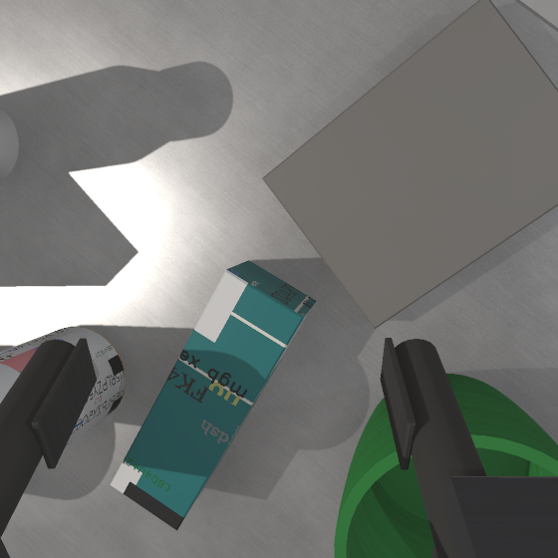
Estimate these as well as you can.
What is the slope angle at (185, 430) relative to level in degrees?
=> 0°
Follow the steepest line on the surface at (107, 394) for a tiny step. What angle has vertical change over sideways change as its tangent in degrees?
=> 90°
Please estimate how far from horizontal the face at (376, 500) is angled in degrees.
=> 82°
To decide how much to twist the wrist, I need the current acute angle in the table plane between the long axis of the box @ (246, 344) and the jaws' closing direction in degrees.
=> 60°
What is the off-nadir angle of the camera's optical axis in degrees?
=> 15°
